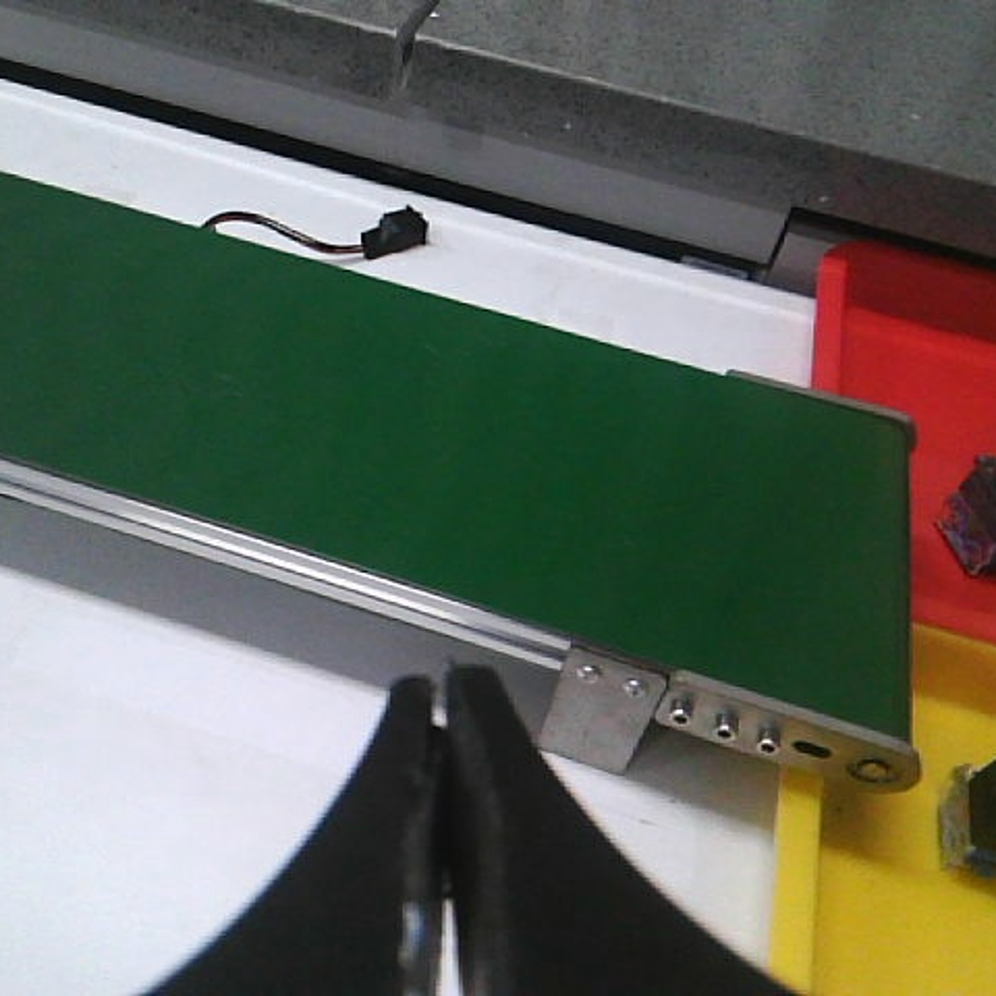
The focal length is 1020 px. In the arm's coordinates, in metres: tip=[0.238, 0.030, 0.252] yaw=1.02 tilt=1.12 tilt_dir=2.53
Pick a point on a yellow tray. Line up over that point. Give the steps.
Yellow tray: pixel (872, 918)
Going straight down, the gripper lands: below the image
Gap right in the image: about 0.168 m
Gap up in the image: about 0.075 m
Image right, in the arm's axes = (cos(yaw), sin(yaw)) = (cos(1.02), sin(1.02)) = (0.523, 0.852)
Image up, in the arm's axes = (-sin(yaw), cos(yaw)) = (-0.852, 0.523)
Move = gap right * image right + gap up * image up = 0.168 * (0.523, 0.852) + 0.075 * (-0.852, 0.523) = (0.024, 0.182) m
New position = tip + move = (0.238, 0.030) + (0.024, 0.182) = (0.262, 0.212) m
Distance to move = sqrt(0.024^2 + 0.182^2) = 0.184 m
Lined up to begin with (within 0.02 m)? 0.184 >= 0.02, so no
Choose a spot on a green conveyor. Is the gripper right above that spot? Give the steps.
Green conveyor: pixel (660, 513)
Going straight down, the gripper lands: below the image
Gap right in the image: about 0.095 m
Gap up in the image: about 0.190 m
Image right, in the arm's axes = (cos(yaw), sin(yaw)) = (cos(1.02), sin(1.02)) = (0.523, 0.852)
Image up, in the arm's axes = (-sin(yaw), cos(yaw)) = (-0.852, 0.523)
Move = gap right * image right + gap up * image up = 0.095 * (0.523, 0.852) + 0.190 * (-0.852, 0.523) = (-0.112, 0.180) m
New position = tip + move = (0.238, 0.030) + (-0.112, 0.180) = (0.126, 0.210) m
Distance to move = sqrt((-0.112)^2 + 0.180^2) = 0.212 m
Lined up (within 0.02 m)? 0.212 >= 0.02, so no
